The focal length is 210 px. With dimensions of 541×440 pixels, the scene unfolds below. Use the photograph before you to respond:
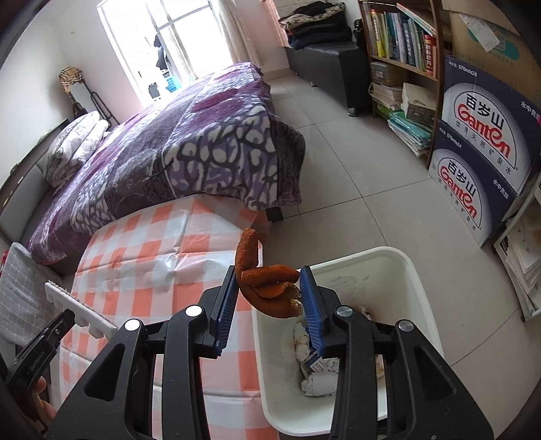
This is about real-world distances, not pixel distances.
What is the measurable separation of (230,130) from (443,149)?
2.171ft

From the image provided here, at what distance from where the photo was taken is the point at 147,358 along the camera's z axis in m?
0.056

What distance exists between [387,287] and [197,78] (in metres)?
2.605

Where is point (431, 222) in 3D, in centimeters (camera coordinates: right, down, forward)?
(50.2, 0.5, 50.9)

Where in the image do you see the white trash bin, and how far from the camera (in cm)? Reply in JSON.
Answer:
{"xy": [402, 267], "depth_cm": 24.0}

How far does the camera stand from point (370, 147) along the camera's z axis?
0.795 m

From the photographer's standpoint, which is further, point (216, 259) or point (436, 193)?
point (436, 193)

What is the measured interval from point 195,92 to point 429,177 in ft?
3.839

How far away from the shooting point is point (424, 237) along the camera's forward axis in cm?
49.2

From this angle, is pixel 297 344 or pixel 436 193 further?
pixel 436 193

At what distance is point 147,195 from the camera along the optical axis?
49.2 cm

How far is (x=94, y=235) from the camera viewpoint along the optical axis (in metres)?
0.515

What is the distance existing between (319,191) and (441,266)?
0.478 meters

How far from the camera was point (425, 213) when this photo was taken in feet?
1.751

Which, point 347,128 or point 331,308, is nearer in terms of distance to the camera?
point 331,308

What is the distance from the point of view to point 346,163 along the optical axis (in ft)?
2.521

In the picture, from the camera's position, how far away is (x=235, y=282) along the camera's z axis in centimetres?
10.5

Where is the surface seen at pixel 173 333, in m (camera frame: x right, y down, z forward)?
(-0.035, 0.040, 0.060)

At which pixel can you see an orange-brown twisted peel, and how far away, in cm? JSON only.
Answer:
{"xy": [267, 288], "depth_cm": 10.8}
